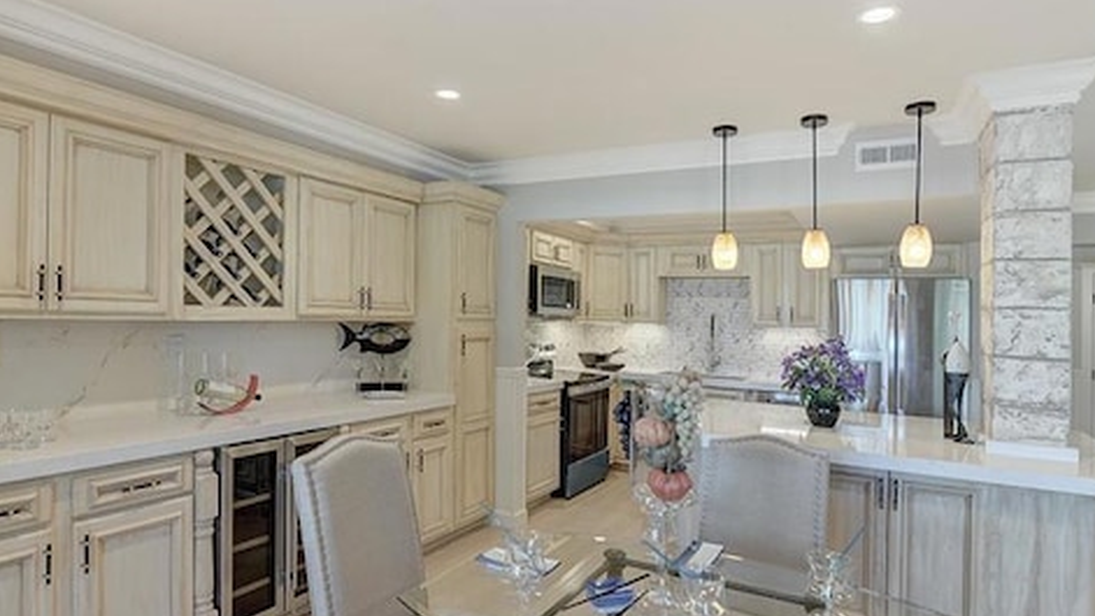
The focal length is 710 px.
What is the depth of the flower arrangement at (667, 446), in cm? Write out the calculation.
Endpoints: (674, 372), (665, 506)
True size: about 37.0 cm
Size in the image = sqrt((674 - 665)^2 + (506 - 372)^2) = 134 px
Distance = focal length * true size / size in the image = 710 * 37.0 / 134 = 196.0 cm
